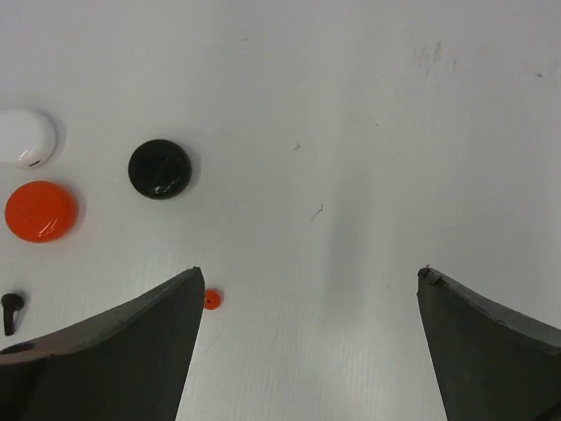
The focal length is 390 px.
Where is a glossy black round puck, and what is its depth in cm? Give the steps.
Position in the image: (160, 169)
Opposite edges: (138, 148), (181, 191)
Span in the image = √((181 - 138)² + (191 - 148)²) = 61 px
True span ≈ 4.9 cm
Depth = focal length × true span / span in the image = 390 × 4.9 / 61 = 31.3 cm
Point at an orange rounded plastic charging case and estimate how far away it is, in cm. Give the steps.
Position in the image: (40, 210)
Opposite edges: (41, 181), (41, 242)
Span in the image = 242 - 181 = 61 px
True span ≈ 4.8 cm
Depth = focal length × true span / span in the image = 390 × 4.8 / 61 = 30.7 cm
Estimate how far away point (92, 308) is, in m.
0.303
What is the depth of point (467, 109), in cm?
33.4
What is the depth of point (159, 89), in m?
0.326
